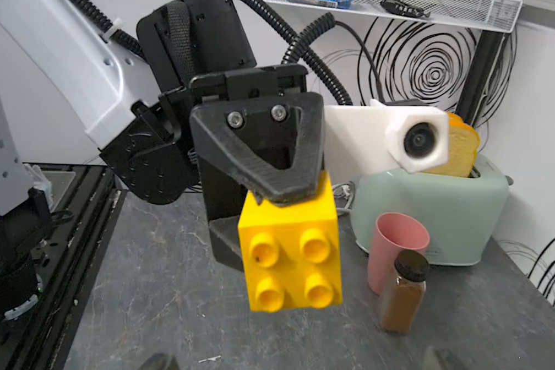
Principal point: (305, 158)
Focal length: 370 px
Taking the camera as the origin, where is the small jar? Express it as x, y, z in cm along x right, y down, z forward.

(13.4, 14.8, 47.4)

